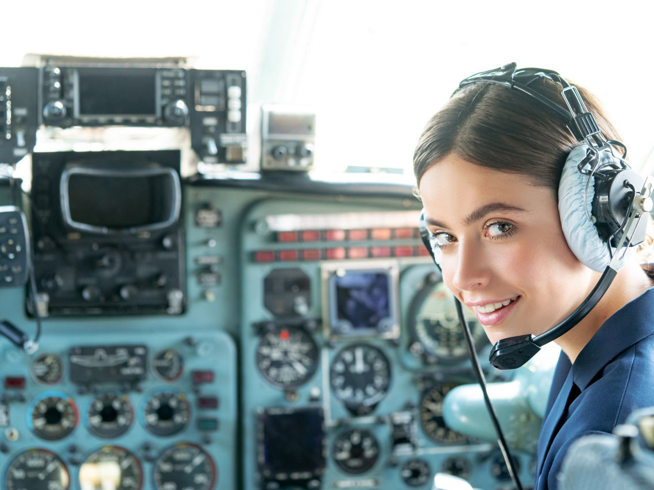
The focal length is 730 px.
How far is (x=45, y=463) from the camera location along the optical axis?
9.13ft

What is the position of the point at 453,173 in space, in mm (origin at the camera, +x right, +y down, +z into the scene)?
(205, -115, 1165)

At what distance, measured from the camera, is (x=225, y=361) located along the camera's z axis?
286cm

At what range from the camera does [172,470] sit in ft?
9.35

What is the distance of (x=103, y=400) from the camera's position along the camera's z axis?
9.22 ft

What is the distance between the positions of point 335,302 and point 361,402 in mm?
418

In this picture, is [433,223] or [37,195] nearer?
[433,223]

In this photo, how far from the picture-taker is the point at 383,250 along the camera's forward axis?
2940mm

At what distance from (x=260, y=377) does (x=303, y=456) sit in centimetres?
35

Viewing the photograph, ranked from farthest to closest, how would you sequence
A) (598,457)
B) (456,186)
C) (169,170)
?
1. (169,170)
2. (456,186)
3. (598,457)

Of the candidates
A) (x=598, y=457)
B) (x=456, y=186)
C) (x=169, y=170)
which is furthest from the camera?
(x=169, y=170)

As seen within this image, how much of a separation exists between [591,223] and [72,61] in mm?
2042

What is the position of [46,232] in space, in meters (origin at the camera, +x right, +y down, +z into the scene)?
(-1.05, -0.05, 2.74)

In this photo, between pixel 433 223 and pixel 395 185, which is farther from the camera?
pixel 395 185

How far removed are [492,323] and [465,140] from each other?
30cm

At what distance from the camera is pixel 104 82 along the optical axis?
2.50 meters

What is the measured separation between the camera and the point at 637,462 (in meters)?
0.50

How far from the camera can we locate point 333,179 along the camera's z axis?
2.80m

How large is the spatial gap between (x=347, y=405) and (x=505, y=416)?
0.85 m

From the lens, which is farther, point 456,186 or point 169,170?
point 169,170

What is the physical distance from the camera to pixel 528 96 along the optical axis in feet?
3.75

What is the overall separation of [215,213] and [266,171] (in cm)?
27

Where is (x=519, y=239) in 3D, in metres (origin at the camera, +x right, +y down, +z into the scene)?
(0.30, -0.01, 1.12)
